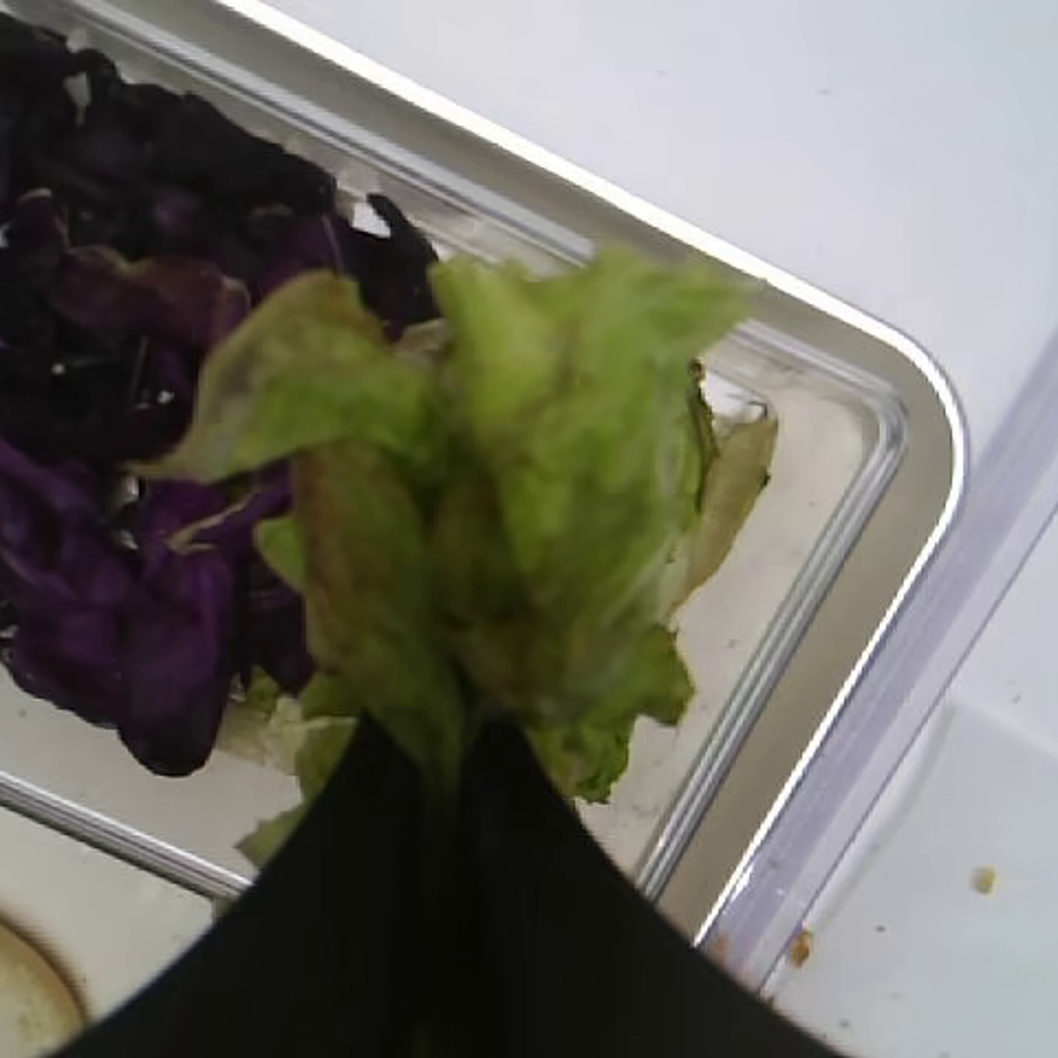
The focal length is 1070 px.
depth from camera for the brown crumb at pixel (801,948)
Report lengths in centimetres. Approx. 25.2cm
